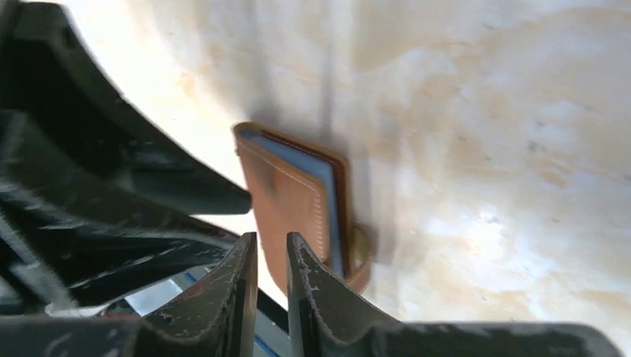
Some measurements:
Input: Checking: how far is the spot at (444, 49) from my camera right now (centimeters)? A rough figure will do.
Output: 13
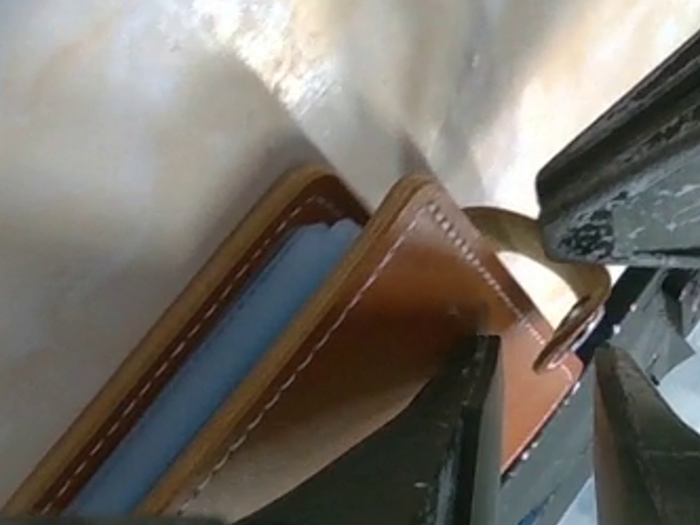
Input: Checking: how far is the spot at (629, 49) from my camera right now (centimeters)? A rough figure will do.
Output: 19
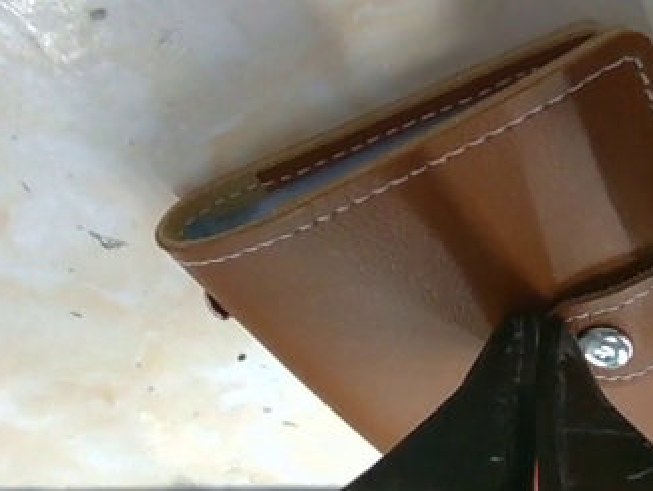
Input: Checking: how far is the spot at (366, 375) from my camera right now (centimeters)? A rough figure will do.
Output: 15
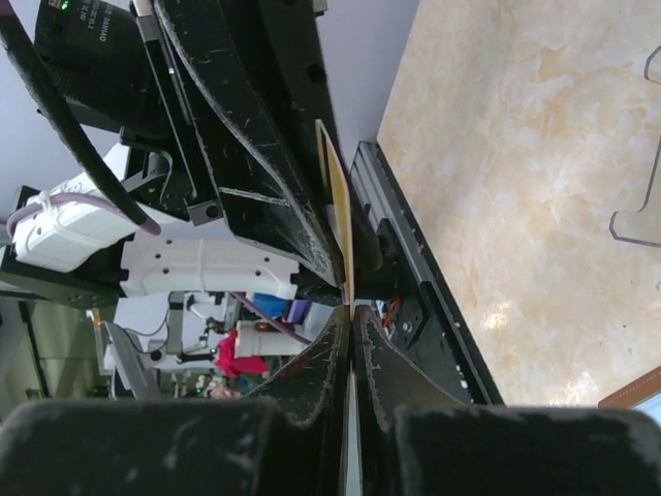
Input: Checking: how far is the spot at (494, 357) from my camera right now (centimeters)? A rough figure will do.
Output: 40
